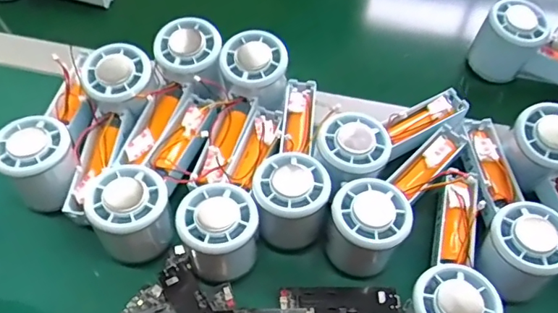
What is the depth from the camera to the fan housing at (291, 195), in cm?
38.9
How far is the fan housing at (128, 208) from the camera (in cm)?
38.1
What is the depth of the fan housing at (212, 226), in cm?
37.5
